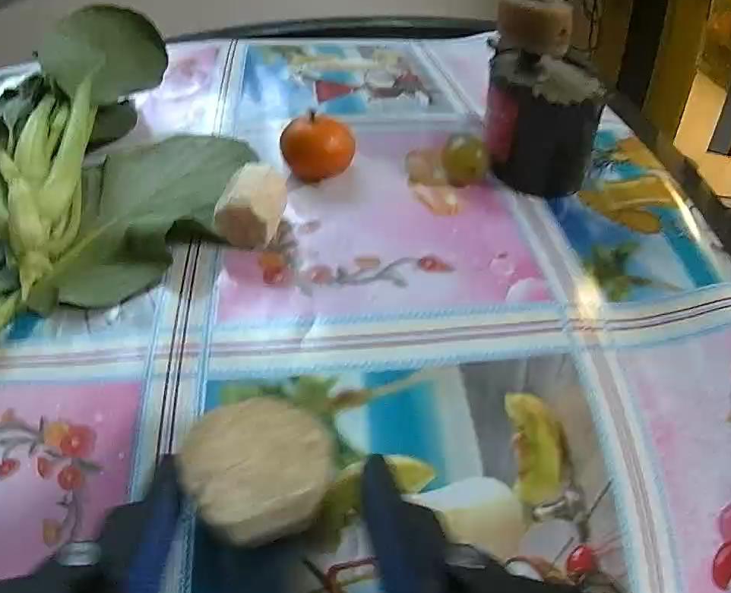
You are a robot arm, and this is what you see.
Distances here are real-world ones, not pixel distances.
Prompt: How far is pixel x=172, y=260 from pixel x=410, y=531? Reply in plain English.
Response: A string stretched from pixel x=172, y=260 to pixel x=410, y=531 would measure 0.131 metres.

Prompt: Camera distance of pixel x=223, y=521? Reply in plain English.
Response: The range from the camera to pixel x=223, y=521 is 0.084 metres.

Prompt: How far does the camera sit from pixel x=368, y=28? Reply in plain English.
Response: From the lens, pixel x=368, y=28 is about 0.354 metres away.

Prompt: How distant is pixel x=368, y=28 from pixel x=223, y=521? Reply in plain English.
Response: The distance from pixel x=223, y=521 to pixel x=368, y=28 is 0.387 metres.

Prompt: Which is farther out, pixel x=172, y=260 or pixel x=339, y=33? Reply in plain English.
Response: Between pixel x=172, y=260 and pixel x=339, y=33, the more distant from the lens is pixel x=339, y=33.

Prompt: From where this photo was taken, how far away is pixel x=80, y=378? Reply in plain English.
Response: The depth of pixel x=80, y=378 is 0.134 metres.

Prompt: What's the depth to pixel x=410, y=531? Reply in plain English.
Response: From the viewpoint of this photo, pixel x=410, y=531 is 0.083 metres away.

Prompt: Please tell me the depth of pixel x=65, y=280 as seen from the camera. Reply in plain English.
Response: The estimated depth of pixel x=65, y=280 from the camera is 0.157 metres.

